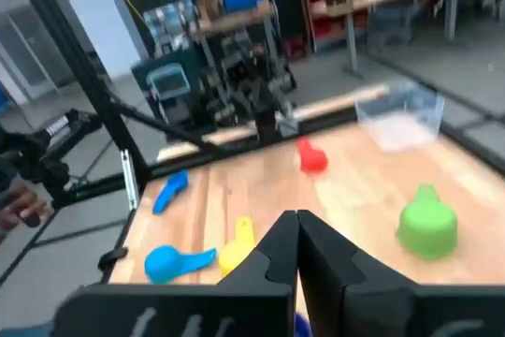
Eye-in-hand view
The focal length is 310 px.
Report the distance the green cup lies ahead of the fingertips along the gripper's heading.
256 mm.
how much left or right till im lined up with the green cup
207 mm right.
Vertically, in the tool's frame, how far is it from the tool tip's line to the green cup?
165 mm down.
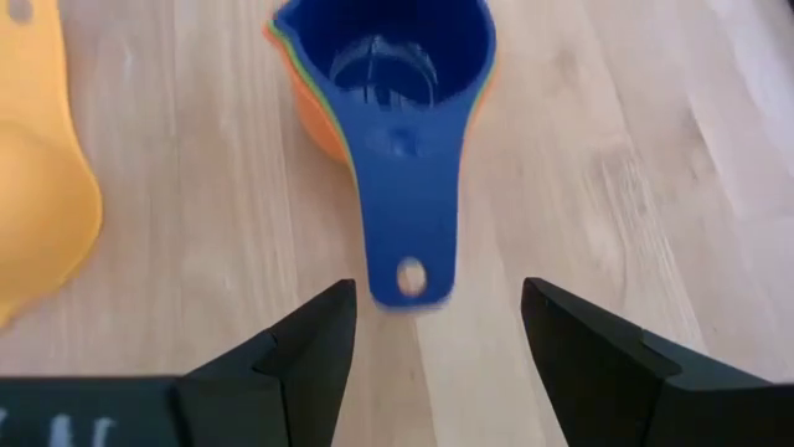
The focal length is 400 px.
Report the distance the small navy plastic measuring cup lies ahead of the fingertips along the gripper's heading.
88 mm.
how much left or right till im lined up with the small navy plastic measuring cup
13 mm left.
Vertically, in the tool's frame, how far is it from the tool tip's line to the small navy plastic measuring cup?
62 mm up.
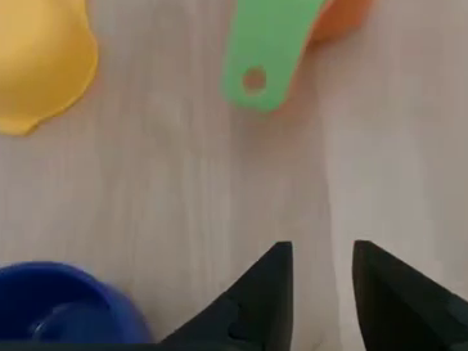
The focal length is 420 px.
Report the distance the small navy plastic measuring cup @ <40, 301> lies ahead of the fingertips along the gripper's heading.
34 mm.
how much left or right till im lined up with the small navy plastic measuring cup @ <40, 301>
100 mm left.
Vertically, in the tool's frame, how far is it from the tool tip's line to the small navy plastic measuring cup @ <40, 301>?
39 mm down.
